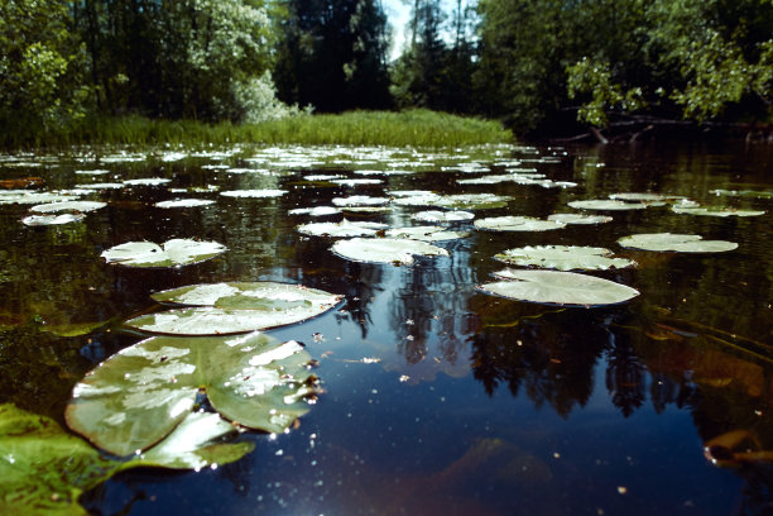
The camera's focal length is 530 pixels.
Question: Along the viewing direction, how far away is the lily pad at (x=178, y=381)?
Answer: 0.487 m

